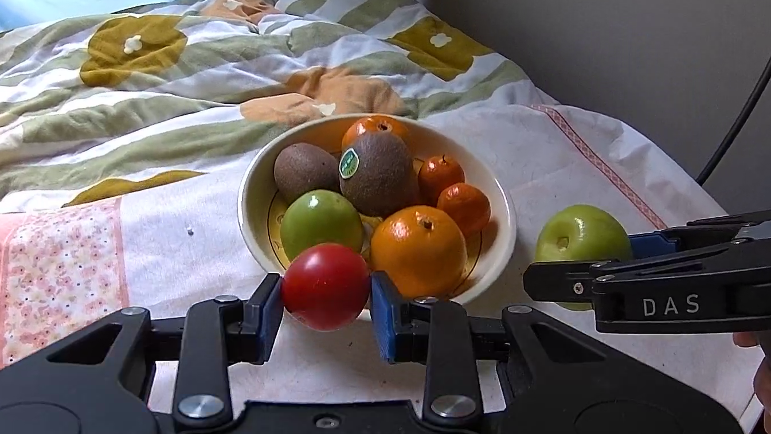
If this image loads line by line from the top down, which of the green sticker at column 348, row 167 or the tomato at column 326, row 284 appears on screen first?
the green sticker

Would the tomato at column 326, row 284 need a longer hook than the green sticker at column 348, row 167 to pull it in to the camera?
no

If objects were handed over in order from the top of the image to the bottom, which of the green sticker at column 348, row 167 or the tomato at column 326, row 284 would be handed over first?
the green sticker

